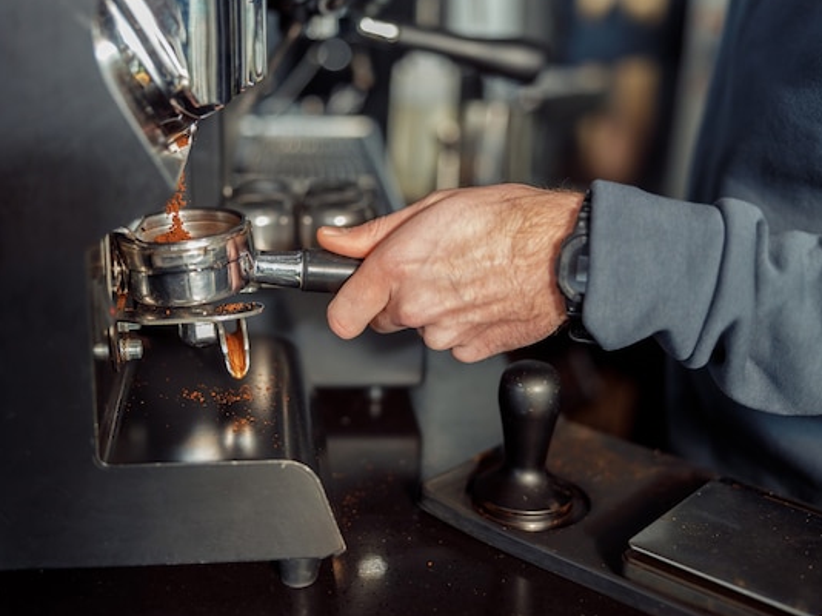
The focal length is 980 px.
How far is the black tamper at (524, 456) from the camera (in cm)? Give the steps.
Edges: (528, 360), (528, 532)
Physical span ≈ 13.0 cm
Span in the image = 532 - 360 = 172 px
Distance from the camera = focal length × physical span / span in the image = 980 × 13.0 / 172 = 74.1 cm
